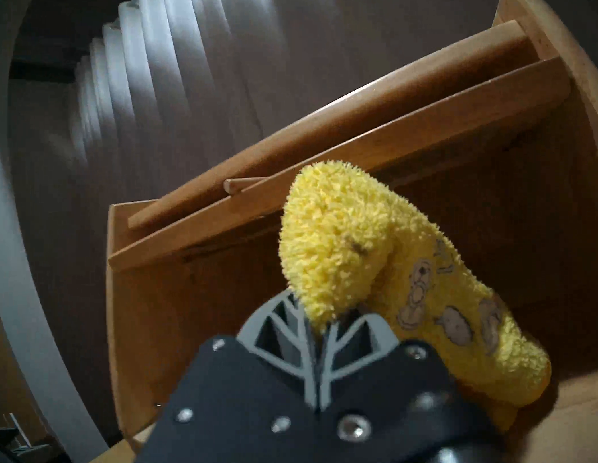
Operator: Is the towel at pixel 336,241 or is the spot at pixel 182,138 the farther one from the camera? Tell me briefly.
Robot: My answer is the spot at pixel 182,138.
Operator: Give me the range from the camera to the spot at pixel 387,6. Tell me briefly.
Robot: Somewhere near 82 cm.
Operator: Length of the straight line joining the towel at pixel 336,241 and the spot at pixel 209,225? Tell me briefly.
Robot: Best guess: 15 cm.
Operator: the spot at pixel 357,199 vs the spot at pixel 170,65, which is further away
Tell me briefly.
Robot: the spot at pixel 170,65
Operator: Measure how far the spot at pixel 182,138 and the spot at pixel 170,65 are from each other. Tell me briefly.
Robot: The distance is about 43 cm.
